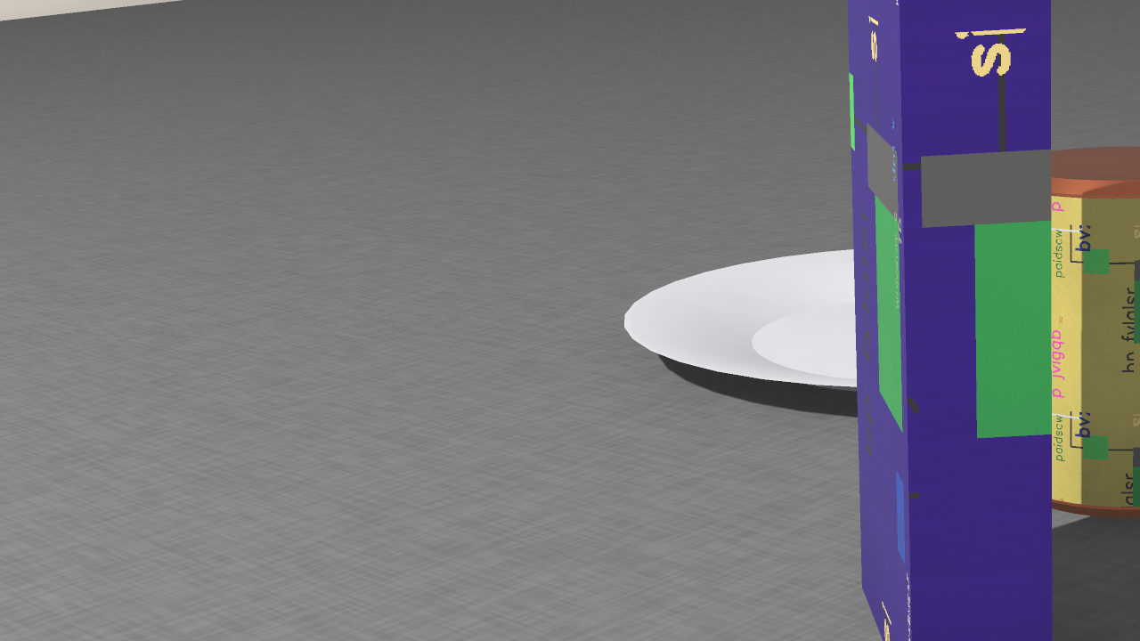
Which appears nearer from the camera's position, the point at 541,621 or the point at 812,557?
the point at 541,621

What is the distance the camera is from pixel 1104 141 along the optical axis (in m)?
1.39

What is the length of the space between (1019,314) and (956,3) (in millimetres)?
77

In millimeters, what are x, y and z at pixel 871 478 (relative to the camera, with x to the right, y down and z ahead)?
(85, 44, 584)

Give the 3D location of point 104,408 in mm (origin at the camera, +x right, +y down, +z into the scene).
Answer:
(-195, 37, 870)

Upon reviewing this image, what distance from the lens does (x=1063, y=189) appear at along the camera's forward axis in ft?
2.13

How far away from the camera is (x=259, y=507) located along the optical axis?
2.392 feet

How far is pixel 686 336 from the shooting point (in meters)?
0.88

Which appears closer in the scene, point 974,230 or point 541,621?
point 974,230

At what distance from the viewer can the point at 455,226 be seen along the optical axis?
1.23 metres

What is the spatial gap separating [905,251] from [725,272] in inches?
19.05

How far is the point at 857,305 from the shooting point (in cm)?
59.4

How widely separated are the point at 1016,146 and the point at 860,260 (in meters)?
0.09

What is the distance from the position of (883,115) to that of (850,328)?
0.40m

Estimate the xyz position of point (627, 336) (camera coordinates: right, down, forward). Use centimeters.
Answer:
(2.6, 0.7, 94.1)

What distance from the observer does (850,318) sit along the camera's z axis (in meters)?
0.93

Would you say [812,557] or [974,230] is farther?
[812,557]

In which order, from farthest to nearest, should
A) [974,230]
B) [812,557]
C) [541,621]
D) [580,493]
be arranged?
[580,493], [812,557], [541,621], [974,230]

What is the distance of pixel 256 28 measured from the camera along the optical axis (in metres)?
2.60

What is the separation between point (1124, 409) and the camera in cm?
65.6

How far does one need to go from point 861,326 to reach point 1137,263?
0.11 meters

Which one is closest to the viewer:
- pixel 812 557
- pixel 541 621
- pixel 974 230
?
pixel 974 230

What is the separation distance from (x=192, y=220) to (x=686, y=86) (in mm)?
624
